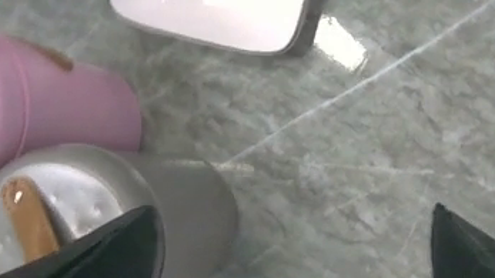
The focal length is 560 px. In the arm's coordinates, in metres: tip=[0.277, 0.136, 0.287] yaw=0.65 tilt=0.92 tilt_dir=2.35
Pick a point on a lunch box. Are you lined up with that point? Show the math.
Lunch box: at (87, 215)
Spot straight below the gripper: (371, 189)
Offset right in the image: about -0.131 m
Offset up in the image: about -0.009 m
Image right, in the arm's axes = (cos(yaw), sin(yaw)) = (cos(0.65), sin(0.65)) = (0.796, 0.605)
Image up, in the arm's axes = (-sin(yaw), cos(yaw)) = (-0.605, 0.796)
Move = offset right * image right + offset up * image up = -0.131 * (0.796, 0.605) + (-0.009) * (-0.605, 0.796) = (-0.099, -0.086) m
New position = tip + move = (0.277, 0.136) + (-0.099, -0.086) = (0.178, 0.050) m
Distance to move = sqrt((-0.099)^2 + (-0.086)^2) = 0.131 m
Lined up (within 0.02 m)? 0.131 >= 0.02, so no
